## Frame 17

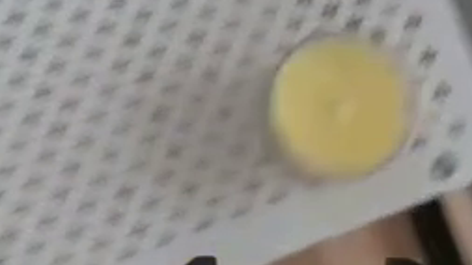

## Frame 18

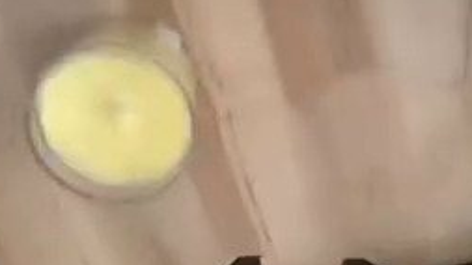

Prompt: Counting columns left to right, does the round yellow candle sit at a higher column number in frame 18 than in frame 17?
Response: no

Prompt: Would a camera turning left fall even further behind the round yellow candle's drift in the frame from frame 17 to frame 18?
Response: no

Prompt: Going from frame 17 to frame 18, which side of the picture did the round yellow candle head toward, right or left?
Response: left

